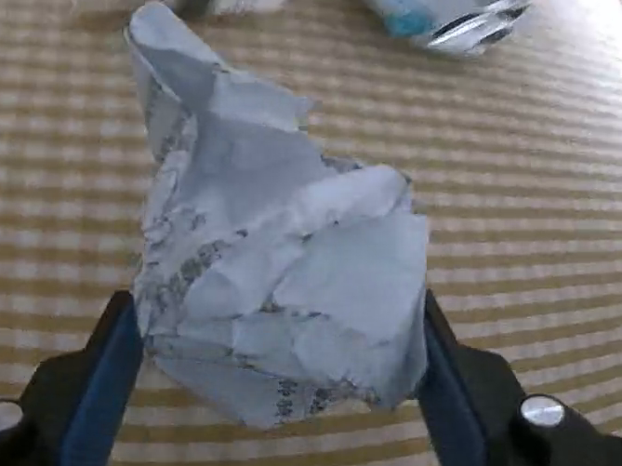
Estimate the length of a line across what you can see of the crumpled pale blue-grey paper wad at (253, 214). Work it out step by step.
Physical size ≈ 5.3 cm
Edge pixels: (143, 217), (416, 211)
Apparent size = √((416 - 143)² + (217 - 211)²) = 273 px
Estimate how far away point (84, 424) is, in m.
0.078
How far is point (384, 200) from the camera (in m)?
0.107
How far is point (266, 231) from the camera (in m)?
0.100
